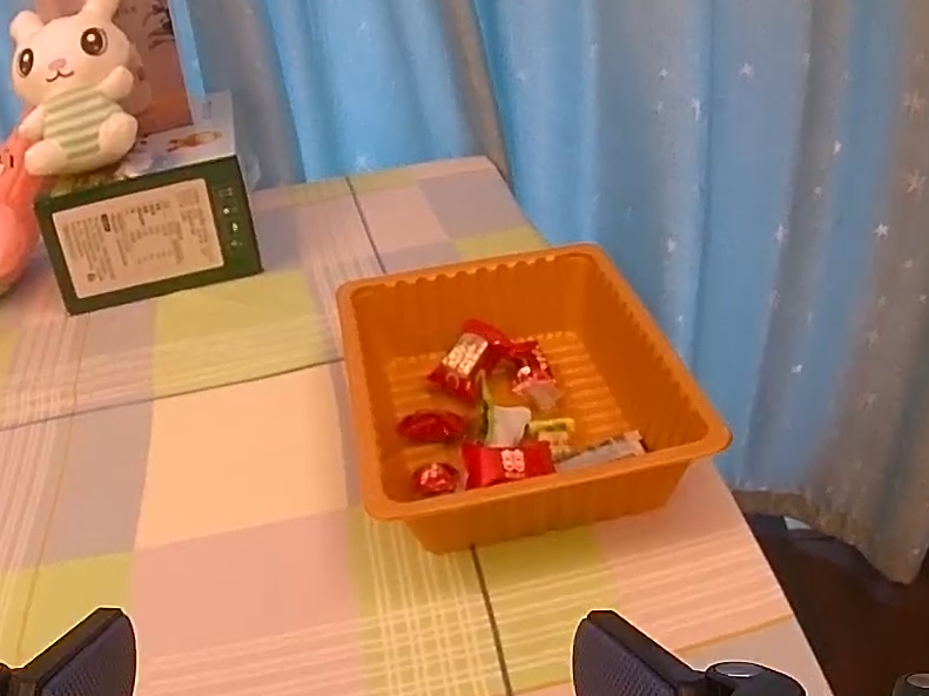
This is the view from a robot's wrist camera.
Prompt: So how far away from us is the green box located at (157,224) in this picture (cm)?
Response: Somewhere near 81.7 cm.

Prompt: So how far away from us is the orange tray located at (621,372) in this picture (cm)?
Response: Somewhere near 61.6 cm.

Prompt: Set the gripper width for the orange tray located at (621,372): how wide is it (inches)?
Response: 8.5 in

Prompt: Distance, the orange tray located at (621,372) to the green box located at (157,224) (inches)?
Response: Roughly 17.9 in in a straight line.

